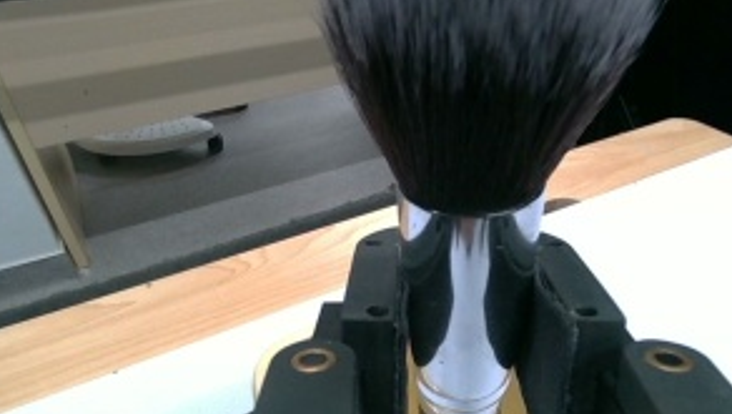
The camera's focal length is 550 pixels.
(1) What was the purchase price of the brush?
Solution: The photo cannot show that.
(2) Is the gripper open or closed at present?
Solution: The gripper is closed around the brush.
(3) Now determine: the spot at pixel column 397, row 257 or the makeup brush at pixel column 487, row 81, which is farther from the camera?
Solution: the spot at pixel column 397, row 257
(4) Next: the spot at pixel column 673, row 71 or the spot at pixel column 655, row 279, which is closer to the camera?
Solution: the spot at pixel column 655, row 279
(5) Which is nearer in depth, the spot at pixel column 101, row 161 or the spot at pixel column 21, row 129?
Solution: the spot at pixel column 21, row 129
(6) how much deeper in the frame is the spot at pixel column 201, row 204 than the spot at pixel column 179, row 94
Solution: 1.0 feet
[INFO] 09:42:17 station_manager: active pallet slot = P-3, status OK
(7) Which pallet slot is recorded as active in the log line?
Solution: The active pallet slot is P-3.
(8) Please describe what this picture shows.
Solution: A black gripper holds a dark-bristled brush with a shiny metallic ferrule upright above a white surface with a wood-look edge, with a grey floor visible beyond.
